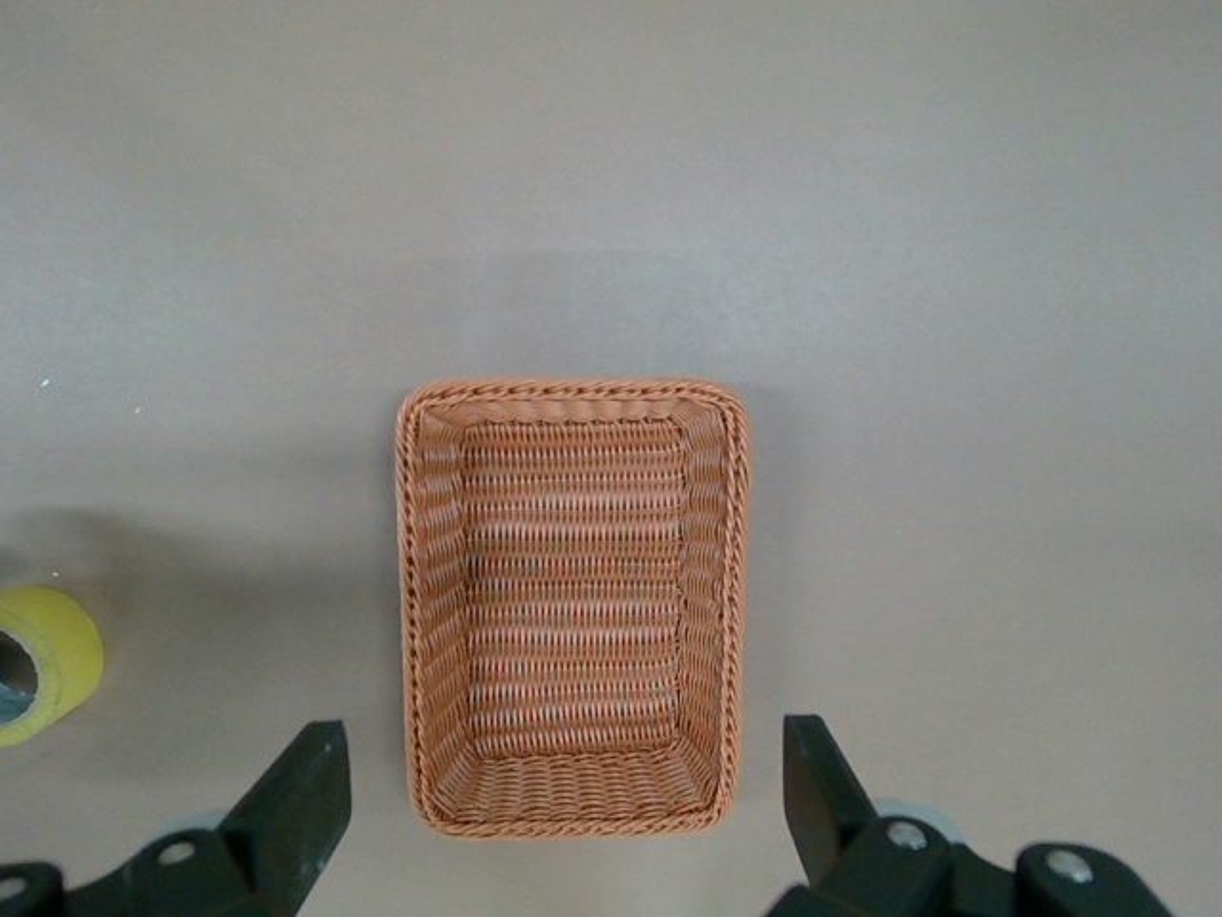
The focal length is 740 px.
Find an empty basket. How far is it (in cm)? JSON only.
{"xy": [573, 608], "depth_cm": 58.1}
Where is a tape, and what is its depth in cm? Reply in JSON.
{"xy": [41, 660], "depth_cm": 53.2}
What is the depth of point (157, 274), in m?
0.546
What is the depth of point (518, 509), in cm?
56.9
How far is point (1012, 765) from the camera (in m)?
0.617
